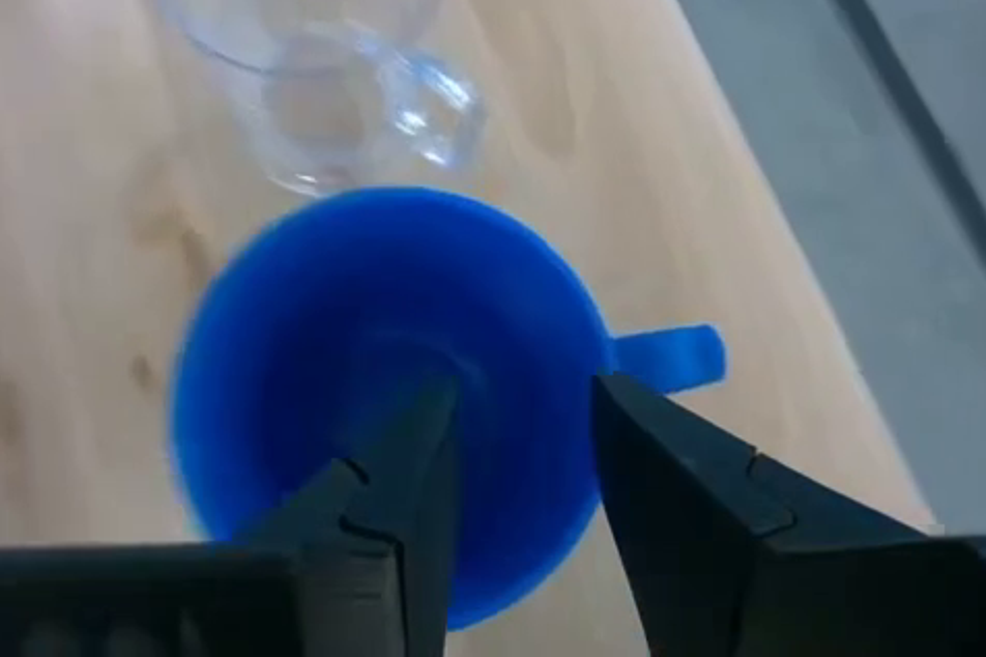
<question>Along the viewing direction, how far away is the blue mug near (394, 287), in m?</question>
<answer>0.156 m</answer>
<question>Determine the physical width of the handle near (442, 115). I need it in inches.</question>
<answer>1.7 in</answer>
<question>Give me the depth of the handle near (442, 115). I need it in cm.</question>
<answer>24.7 cm</answer>
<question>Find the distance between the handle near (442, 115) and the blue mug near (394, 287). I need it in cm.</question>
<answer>11.0 cm</answer>
